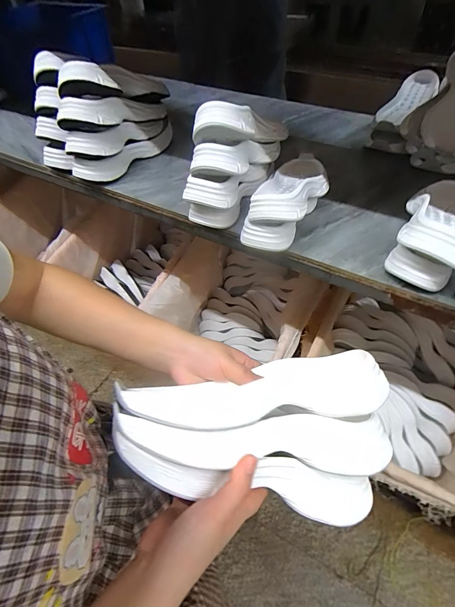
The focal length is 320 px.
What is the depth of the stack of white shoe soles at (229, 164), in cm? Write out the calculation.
Endpoints: (250, 107), (193, 222)
Actual size ≈ 23.3 cm
Apparent size = √((250 − 193)² + (222 − 107)²) = 128 px
Distance = focal length × actual size / apparent size = 320 × 23.3 / 128 = 58.2 cm
